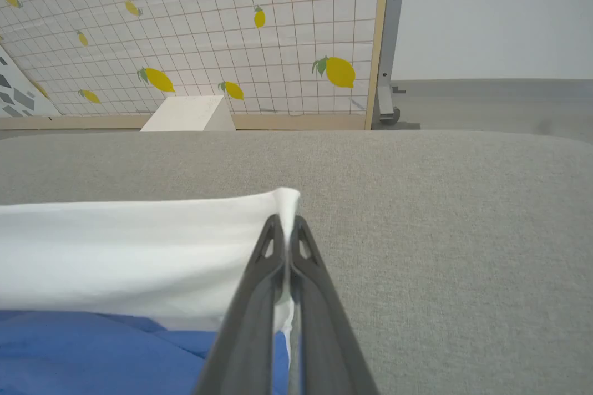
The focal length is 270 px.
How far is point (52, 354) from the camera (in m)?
0.200
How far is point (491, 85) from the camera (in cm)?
92.2
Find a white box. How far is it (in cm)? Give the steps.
Pixel: (188, 112)
Edges: (154, 113), (229, 112)
Span in pixels = sqrt((229 - 154)^2 + (113 - 112)^2) = 75 px
True span ≈ 25.1 cm
Distance from the camera = focal length * true span / span in pixels = 270 * 25.1 / 75 = 90.4 cm
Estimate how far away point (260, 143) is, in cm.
37.2
